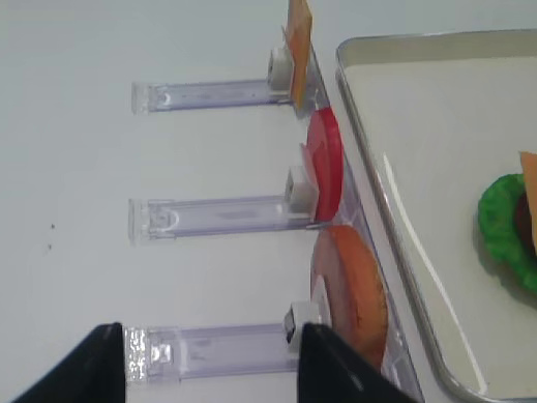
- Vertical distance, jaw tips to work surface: 21.2 cm
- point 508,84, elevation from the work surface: 0.0 cm
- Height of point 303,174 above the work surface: 4.4 cm
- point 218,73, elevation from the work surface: 0.0 cm
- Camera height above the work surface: 32.6 cm
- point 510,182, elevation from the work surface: 2.3 cm
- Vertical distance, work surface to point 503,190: 2.3 cm
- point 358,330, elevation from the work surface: 8.9 cm
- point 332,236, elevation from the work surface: 9.0 cm
